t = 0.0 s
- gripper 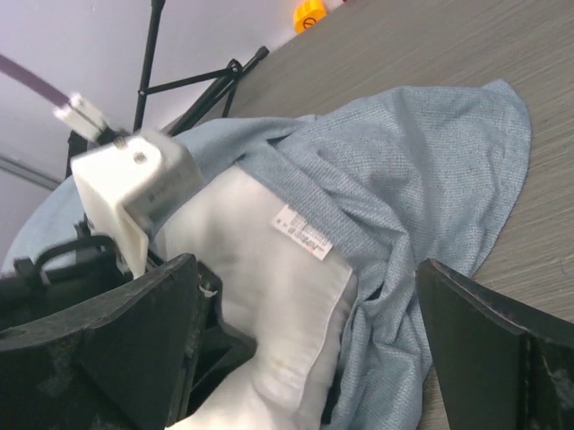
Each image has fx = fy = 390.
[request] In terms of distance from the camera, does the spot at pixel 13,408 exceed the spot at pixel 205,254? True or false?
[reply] False.
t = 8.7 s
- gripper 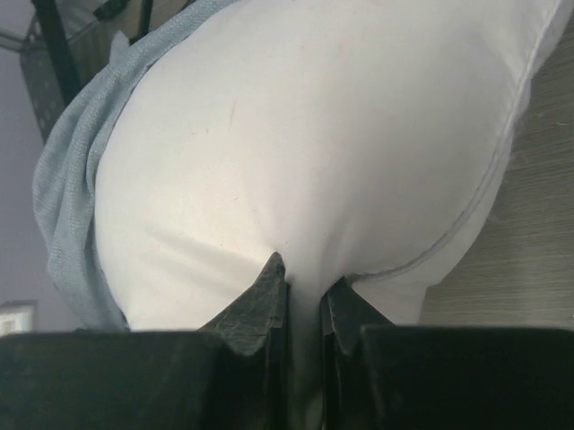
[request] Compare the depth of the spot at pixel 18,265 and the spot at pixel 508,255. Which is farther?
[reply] The spot at pixel 18,265.
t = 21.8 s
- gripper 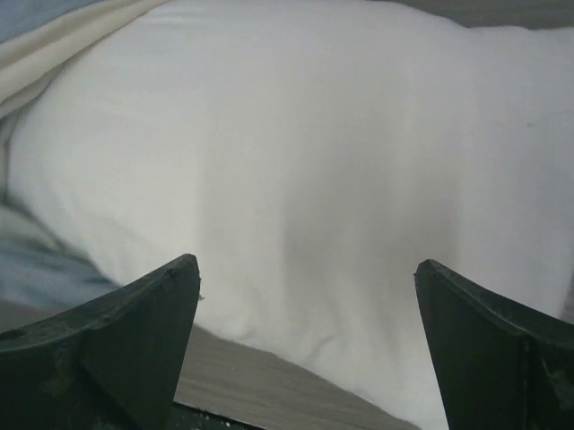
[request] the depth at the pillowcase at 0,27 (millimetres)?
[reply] Roughly 286 mm.
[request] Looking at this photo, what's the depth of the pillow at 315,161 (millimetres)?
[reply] Roughly 238 mm.
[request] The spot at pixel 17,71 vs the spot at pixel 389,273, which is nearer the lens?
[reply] The spot at pixel 389,273.
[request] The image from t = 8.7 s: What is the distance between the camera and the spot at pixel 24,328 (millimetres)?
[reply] Roughly 324 mm.
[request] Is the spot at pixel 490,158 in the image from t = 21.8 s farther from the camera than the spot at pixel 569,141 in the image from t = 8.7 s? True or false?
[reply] False.
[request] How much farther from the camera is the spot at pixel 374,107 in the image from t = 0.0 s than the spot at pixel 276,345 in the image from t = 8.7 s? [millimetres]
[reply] 287 mm.
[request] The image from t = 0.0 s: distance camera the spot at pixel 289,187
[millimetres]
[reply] Roughly 311 mm.
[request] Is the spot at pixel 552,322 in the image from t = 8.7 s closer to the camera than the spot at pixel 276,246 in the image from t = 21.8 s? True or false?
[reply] False.
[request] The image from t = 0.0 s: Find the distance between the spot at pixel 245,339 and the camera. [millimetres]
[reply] Roughly 256 mm.
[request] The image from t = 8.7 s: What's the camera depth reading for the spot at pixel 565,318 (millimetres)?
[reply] Roughly 325 mm.
